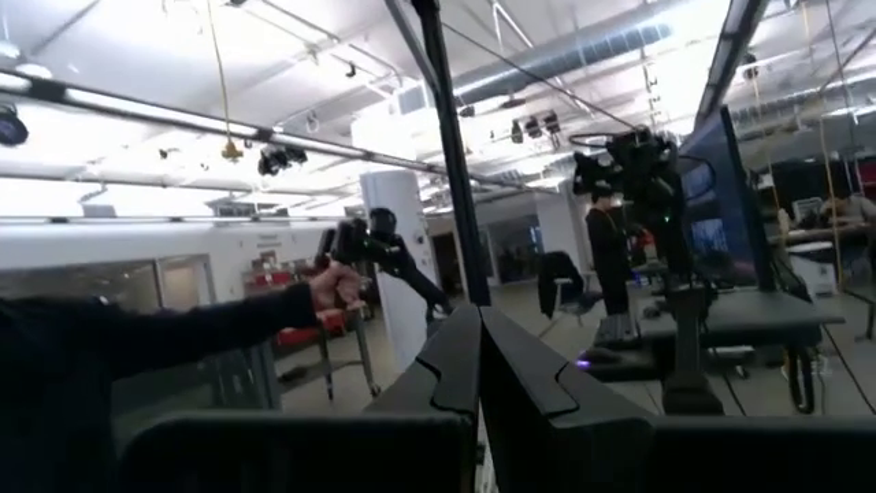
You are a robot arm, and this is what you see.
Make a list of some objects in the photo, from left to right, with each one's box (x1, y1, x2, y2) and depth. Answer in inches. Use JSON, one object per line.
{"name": "black ceiling spotlight", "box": [257, 145, 308, 177], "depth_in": 176.7}
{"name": "silver air duct", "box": [398, 0, 697, 115], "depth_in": 145.6}
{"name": "black ceiling spotlight", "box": [543, 111, 561, 134], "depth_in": 192.5}
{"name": "large black monitor", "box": [679, 107, 775, 289], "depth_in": 45.8}

